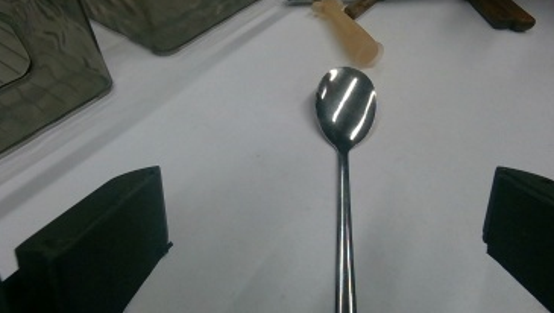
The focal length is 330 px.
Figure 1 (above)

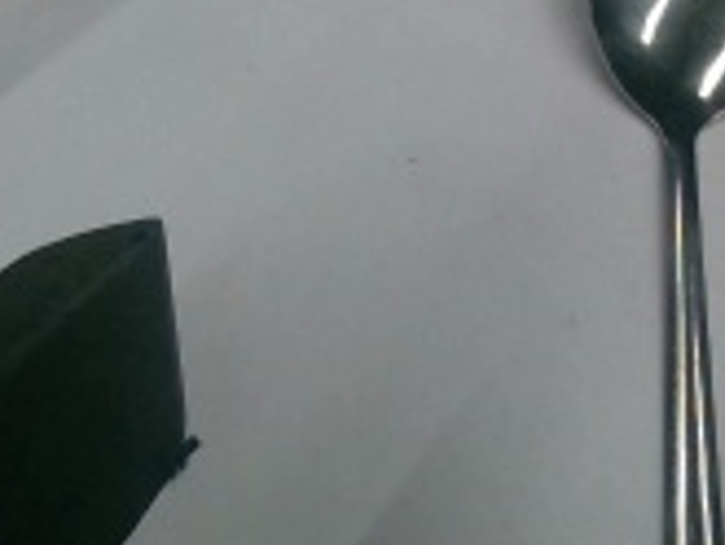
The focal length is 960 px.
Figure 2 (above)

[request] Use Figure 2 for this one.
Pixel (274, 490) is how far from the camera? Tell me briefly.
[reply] 137 millimetres.
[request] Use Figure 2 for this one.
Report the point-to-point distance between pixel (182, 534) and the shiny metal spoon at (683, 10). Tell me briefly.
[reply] About 117 millimetres.
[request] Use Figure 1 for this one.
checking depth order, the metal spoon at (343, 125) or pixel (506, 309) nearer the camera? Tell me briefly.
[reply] Going with pixel (506, 309).
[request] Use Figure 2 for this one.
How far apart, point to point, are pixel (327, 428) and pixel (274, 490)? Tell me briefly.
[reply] roughly 11 millimetres
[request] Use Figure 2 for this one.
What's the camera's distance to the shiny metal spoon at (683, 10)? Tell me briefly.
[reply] The depth is 163 millimetres.
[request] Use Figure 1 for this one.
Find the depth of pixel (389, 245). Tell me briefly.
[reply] I'd estimate 149 millimetres.
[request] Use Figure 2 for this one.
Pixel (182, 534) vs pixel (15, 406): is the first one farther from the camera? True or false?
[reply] True.
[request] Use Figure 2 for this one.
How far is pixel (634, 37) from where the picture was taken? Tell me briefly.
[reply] Somewhere near 163 millimetres.
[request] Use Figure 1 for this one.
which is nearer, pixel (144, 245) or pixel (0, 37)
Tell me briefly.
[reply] Closer: pixel (144, 245)
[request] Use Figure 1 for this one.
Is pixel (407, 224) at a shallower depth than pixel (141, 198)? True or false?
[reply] False.
